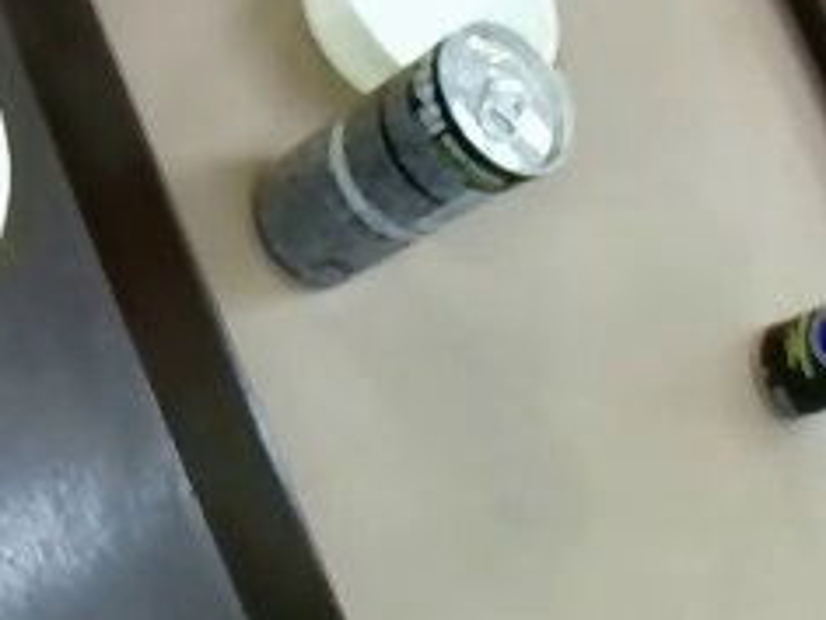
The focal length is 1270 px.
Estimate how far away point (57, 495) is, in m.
0.373
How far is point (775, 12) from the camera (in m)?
0.731
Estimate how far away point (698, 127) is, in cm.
64.0
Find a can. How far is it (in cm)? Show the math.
Location: (470, 124)
Edge pixels: (378, 93), (444, 221)
Apparent size = √((444 - 378)² + (221 - 93)²) = 144 px
Physical size ≈ 4.5 cm
Depth = focal length · physical size / apparent size = 1270 · 4.5 / 144 = 39.7 cm
